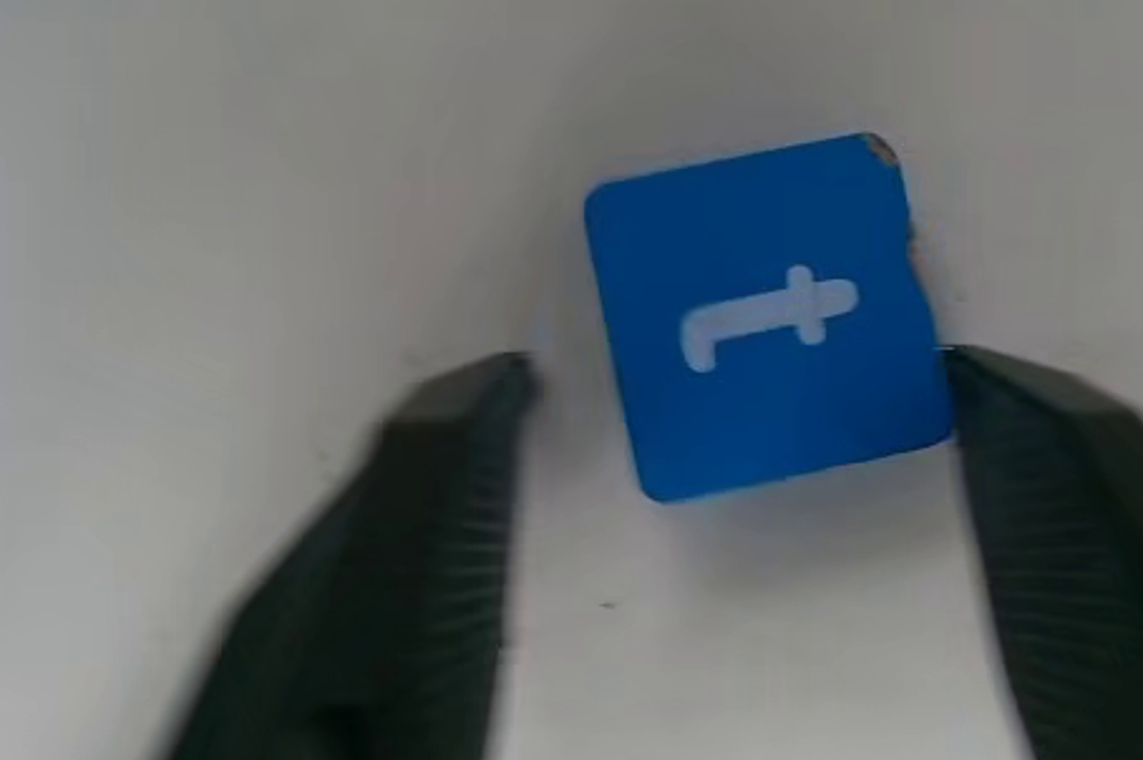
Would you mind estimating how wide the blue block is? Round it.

~3 centimetres

